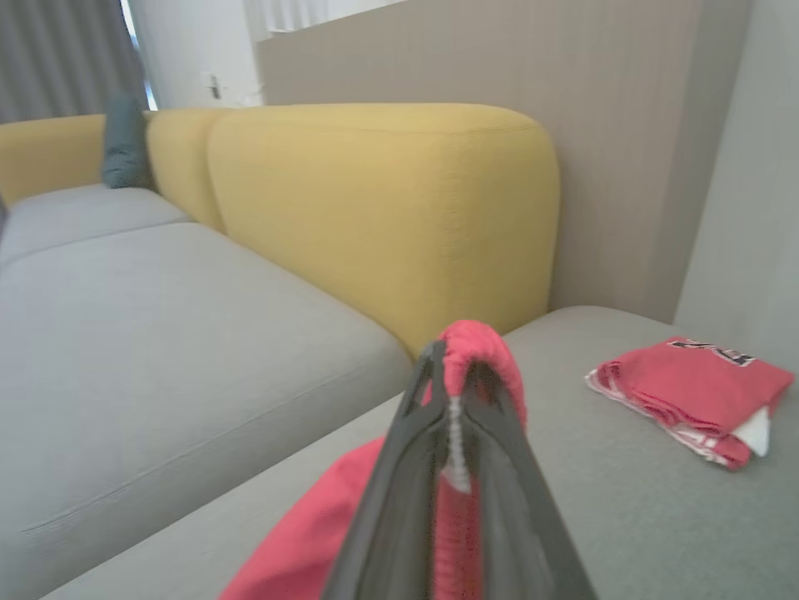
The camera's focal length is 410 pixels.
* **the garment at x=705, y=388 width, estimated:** 170 mm.
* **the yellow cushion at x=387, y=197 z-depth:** 655 mm.
